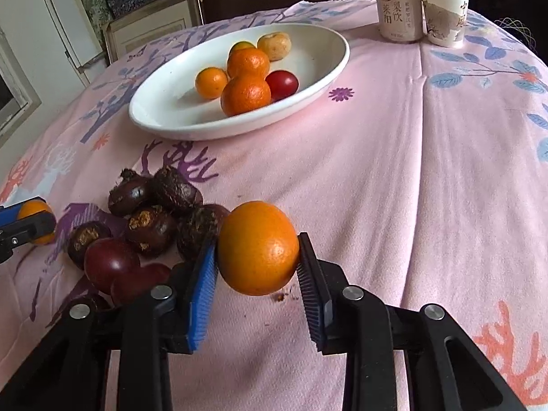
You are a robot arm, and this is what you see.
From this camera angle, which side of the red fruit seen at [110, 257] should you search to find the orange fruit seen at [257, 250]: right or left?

right

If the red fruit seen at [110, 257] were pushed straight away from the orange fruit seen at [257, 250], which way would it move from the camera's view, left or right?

left

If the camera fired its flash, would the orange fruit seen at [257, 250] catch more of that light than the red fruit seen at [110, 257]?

yes

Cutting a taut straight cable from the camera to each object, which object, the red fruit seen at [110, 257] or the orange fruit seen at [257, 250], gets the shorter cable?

the orange fruit

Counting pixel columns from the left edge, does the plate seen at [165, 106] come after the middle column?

no

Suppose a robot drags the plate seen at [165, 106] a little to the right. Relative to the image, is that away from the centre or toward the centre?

toward the centre

